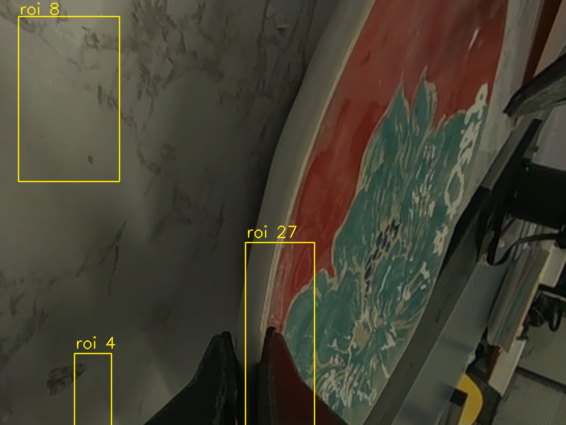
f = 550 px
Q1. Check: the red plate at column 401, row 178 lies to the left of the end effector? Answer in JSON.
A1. {"answer": false}

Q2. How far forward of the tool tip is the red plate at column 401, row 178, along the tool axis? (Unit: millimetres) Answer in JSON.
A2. {"answer_mm": 102}

